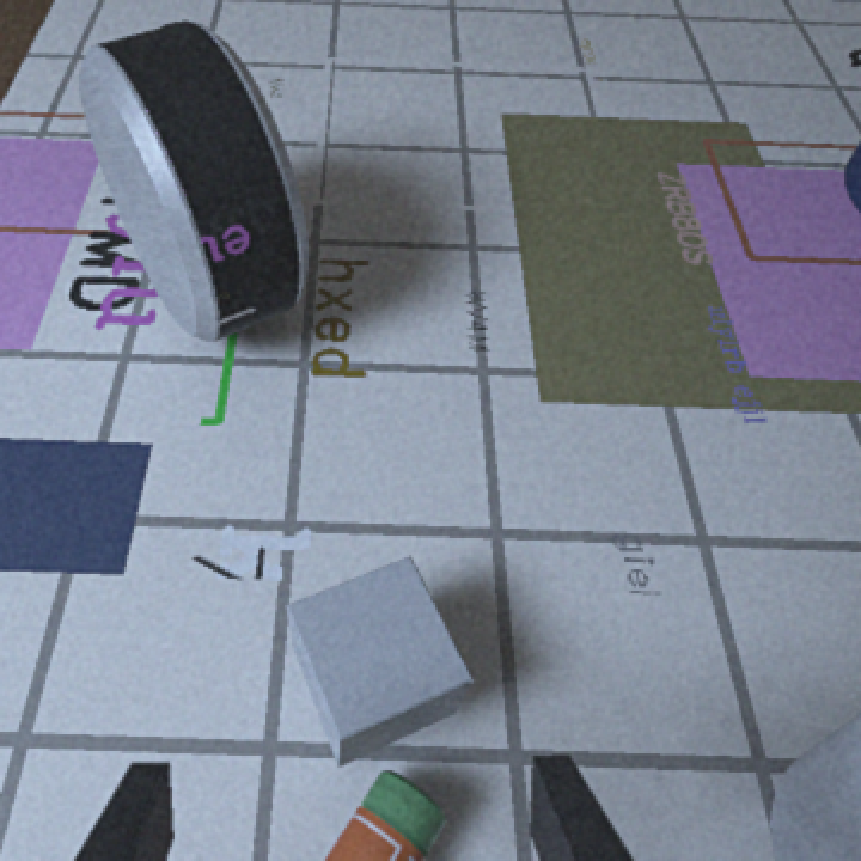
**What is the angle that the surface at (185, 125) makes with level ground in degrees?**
31

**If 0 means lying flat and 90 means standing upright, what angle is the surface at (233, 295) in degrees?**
87

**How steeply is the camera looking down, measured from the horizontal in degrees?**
55

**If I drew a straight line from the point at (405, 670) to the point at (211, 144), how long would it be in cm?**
13.0

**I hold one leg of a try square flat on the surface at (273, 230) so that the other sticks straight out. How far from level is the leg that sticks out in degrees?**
18

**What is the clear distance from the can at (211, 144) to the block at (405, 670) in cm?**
8.2

